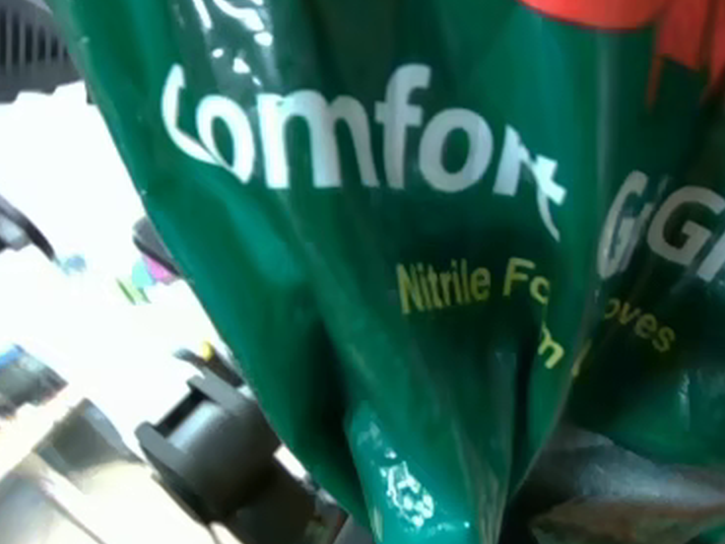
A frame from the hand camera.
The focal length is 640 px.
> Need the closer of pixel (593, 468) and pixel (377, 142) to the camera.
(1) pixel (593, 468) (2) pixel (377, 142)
(2)
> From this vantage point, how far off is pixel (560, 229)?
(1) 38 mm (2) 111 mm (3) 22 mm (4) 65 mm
(4)
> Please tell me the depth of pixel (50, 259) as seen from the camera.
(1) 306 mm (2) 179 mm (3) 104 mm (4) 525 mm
(4)
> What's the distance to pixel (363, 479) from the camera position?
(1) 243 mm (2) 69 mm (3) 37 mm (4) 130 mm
(2)
